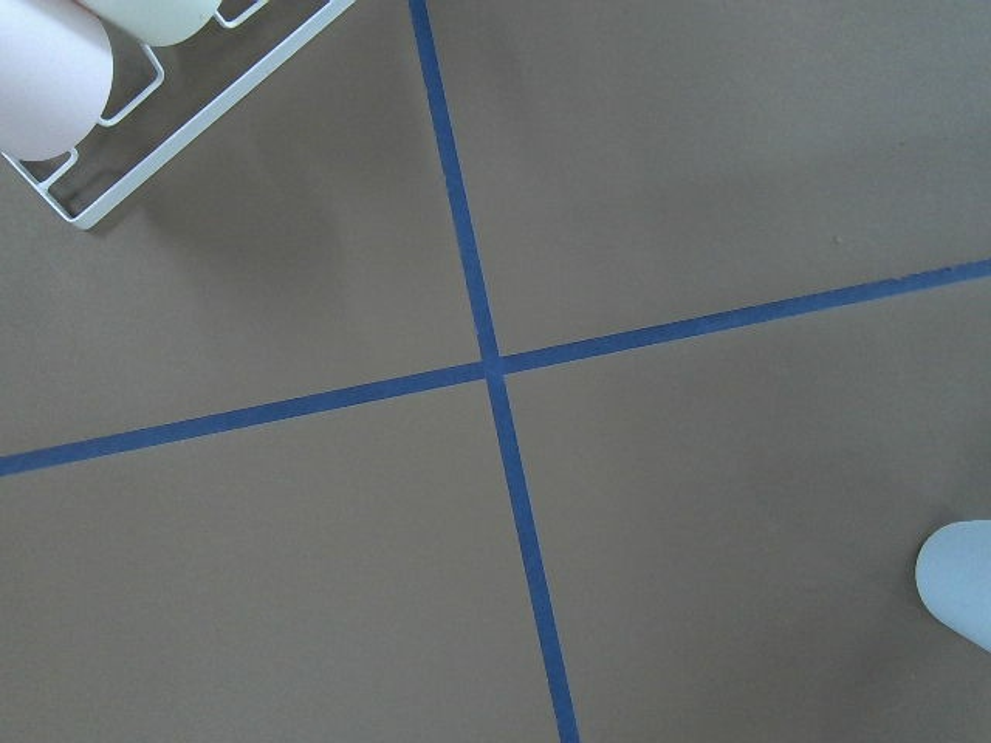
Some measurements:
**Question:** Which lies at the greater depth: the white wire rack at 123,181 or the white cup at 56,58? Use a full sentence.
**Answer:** Of the white wire rack at 123,181 and the white cup at 56,58, the one sitting further away is the white wire rack.

